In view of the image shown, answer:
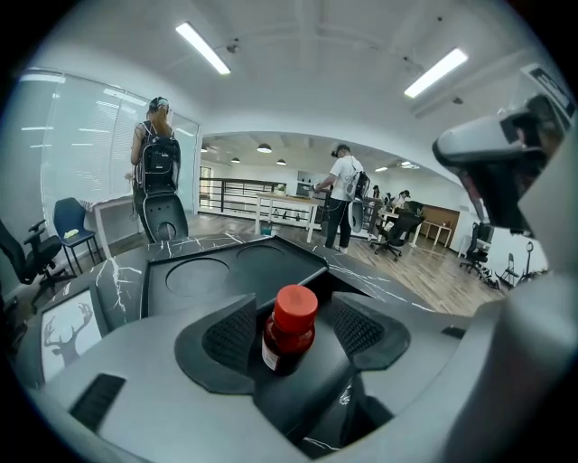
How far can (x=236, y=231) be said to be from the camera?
2.44m

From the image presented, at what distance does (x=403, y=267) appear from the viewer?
1.90 m

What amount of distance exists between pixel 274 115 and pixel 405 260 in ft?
13.31

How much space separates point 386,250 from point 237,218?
140.61 inches

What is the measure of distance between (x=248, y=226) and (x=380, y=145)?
3.46 metres

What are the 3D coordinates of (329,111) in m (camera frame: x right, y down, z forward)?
(0.795, -2.577, 2.370)

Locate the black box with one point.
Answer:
(226, 270)

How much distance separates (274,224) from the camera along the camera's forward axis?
3164 mm

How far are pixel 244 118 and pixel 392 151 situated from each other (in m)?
3.50

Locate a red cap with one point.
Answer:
[292, 330]

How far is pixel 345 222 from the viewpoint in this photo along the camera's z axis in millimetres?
1993

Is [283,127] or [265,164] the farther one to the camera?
[265,164]

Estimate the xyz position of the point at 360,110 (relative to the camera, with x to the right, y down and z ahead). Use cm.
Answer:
(152.2, -266.4, 227.8)

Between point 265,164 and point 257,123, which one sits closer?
point 257,123

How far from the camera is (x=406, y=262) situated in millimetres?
2080

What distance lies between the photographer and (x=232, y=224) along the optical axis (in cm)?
278.4

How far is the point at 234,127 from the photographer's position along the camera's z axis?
2.61m

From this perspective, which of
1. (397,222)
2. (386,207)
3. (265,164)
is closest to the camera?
(397,222)

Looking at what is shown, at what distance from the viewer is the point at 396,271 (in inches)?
69.14
